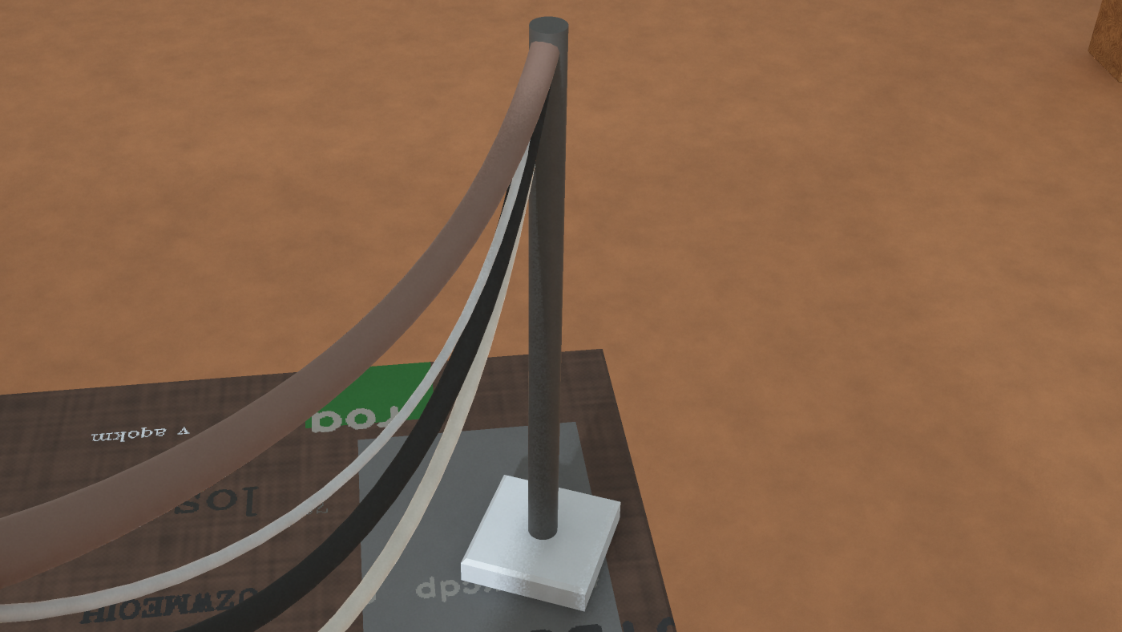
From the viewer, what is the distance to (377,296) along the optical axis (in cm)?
179.3

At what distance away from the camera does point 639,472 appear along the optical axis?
1532 millimetres

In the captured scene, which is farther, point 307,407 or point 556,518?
point 556,518

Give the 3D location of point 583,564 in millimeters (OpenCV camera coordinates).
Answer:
(10, 110, 585)

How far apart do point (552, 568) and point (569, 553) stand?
0.45 inches

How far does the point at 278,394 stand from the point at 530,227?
213mm

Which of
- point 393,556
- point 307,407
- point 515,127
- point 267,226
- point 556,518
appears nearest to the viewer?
point 307,407

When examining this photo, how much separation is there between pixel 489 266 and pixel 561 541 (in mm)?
202

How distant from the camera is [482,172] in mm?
417

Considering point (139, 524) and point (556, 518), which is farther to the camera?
point (556, 518)

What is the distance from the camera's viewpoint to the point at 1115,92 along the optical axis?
229.5 cm

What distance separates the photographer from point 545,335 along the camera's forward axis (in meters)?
0.523

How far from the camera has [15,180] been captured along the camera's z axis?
200.9 cm

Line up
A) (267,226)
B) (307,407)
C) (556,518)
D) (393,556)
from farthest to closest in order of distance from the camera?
(267,226) → (556,518) → (393,556) → (307,407)

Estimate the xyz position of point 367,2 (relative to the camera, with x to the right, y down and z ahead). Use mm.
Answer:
(-373, -605, 2537)

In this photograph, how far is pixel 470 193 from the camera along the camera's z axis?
41.0 centimetres

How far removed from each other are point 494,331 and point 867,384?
1285 mm

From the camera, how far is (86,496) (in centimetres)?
22.7

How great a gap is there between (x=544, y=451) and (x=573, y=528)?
5.7 centimetres

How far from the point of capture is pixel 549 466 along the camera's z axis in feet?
1.864

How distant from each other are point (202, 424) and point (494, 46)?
180.8 cm

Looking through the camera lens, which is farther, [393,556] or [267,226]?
[267,226]

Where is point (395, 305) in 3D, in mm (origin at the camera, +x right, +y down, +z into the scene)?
(-44, -3, 353)
